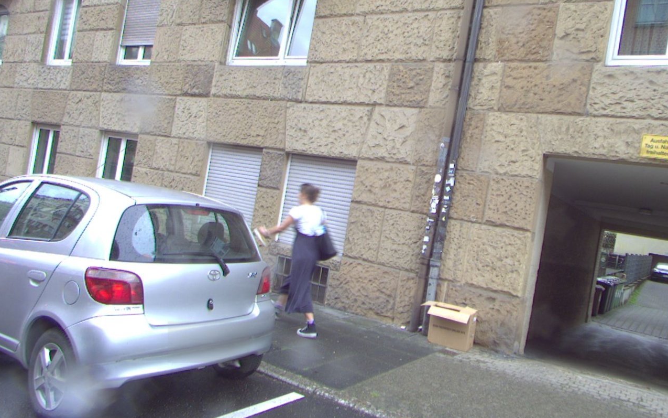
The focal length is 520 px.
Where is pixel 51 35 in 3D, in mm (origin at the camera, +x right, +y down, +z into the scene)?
(-6826, -4058, 13416)

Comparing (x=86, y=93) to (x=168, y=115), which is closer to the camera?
(x=168, y=115)

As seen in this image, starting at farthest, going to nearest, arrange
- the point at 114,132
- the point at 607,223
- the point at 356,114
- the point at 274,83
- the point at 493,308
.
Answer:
the point at 607,223
the point at 114,132
the point at 274,83
the point at 356,114
the point at 493,308

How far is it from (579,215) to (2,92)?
1469 cm

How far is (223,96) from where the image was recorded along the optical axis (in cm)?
936

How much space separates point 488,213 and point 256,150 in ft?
14.1

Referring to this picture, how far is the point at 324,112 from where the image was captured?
26.2 feet

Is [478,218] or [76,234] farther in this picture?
[478,218]

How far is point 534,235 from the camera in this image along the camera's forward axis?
6.06 m

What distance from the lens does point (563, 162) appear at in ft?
21.1

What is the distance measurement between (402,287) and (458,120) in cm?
227

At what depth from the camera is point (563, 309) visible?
35.9 feet

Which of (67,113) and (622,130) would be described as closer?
(622,130)

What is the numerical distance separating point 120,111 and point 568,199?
9.34 meters

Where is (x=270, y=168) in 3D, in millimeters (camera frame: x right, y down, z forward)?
(-1009, -629, 8552)

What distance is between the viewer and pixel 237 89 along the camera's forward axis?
9.15 meters

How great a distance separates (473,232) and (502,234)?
1.25ft

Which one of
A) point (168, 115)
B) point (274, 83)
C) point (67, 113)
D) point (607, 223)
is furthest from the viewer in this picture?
point (607, 223)

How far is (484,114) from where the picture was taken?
6451mm

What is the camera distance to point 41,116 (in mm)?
13013

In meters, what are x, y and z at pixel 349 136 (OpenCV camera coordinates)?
(0.25, -1.03, 7.67)

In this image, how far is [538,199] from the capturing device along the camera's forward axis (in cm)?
602

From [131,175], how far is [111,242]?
7732 millimetres
